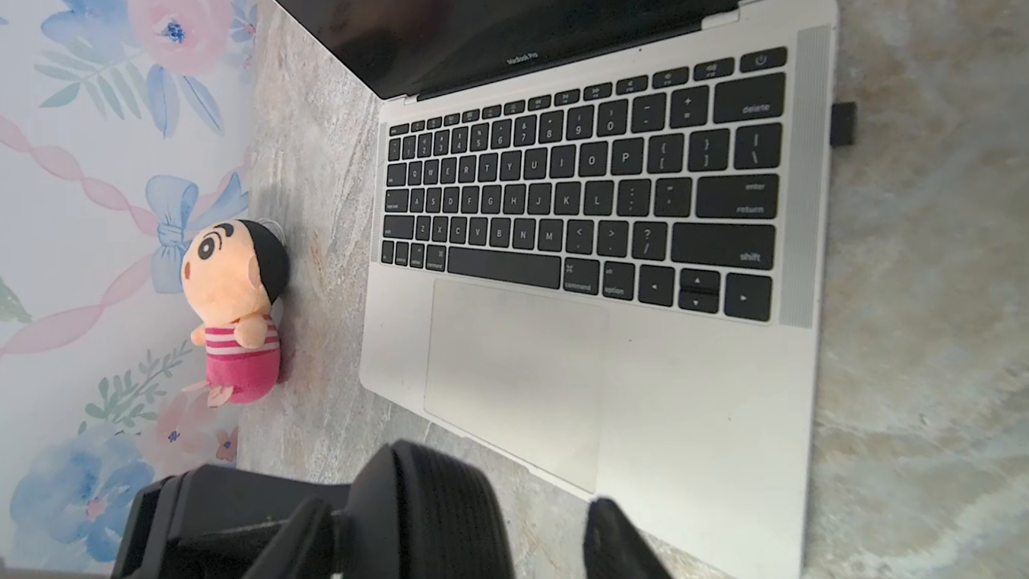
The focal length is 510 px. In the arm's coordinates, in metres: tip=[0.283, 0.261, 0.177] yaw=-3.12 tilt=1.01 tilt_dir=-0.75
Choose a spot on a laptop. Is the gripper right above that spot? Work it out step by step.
Laptop: pixel (707, 411)
Going straight down, the gripper lands at: (467, 527)
Error right in the image ≈ -0.027 m (measured parallel to the ground, though from here the point appears right of the landing spot)
Error up in the image ≈ 0.002 m
Image right, in the arm's axes = (cos(yaw), sin(yaw)) = (cos(-3.12), sin(-3.12)) = (-1.000, -0.022)
Image up, in the arm's axes = (-sin(yaw), cos(yaw)) = (0.022, -1.000)
Move = error right · image right + error up · image up = -0.027 · (-1.000, -0.022) + 0.002 · (0.022, -1.000) = (0.027, -0.001) m
Target = tip + move = (0.283, 0.261) + (0.027, -0.001) = (0.310, 0.260) m
Distance to move = √(0.027² + (-0.001)²) = 0.027 m
Lined up (within 0.02 m)? 0.027 ≥ 0.02, so no
